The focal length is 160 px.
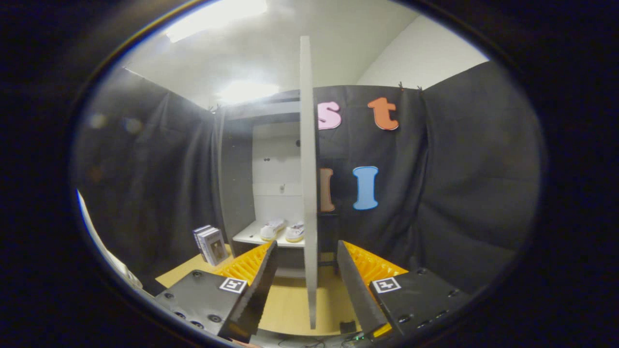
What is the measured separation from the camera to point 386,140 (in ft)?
2.621

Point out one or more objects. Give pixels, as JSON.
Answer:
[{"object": "light wooden floor", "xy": [289, 300]}]

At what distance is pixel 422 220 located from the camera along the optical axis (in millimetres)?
747

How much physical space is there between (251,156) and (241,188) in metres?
0.219

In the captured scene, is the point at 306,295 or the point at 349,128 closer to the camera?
the point at 306,295

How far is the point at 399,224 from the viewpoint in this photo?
2.686 ft

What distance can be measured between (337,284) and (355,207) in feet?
1.661

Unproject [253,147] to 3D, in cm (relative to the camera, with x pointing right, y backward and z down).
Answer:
(-32.7, -79.6, -20.2)

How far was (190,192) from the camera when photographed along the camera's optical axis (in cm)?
84.4

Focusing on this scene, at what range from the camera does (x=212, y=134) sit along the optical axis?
106.0 centimetres

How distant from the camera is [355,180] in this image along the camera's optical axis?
2.862ft

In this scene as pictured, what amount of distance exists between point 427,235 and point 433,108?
852mm

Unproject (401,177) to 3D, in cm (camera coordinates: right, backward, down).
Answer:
(47.6, -77.9, -1.7)

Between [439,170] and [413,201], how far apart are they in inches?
10.16

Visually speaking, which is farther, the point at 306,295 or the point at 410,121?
the point at 410,121

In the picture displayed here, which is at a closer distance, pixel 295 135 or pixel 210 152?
pixel 295 135

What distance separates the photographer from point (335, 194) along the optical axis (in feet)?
2.983

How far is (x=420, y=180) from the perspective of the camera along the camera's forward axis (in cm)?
75.5
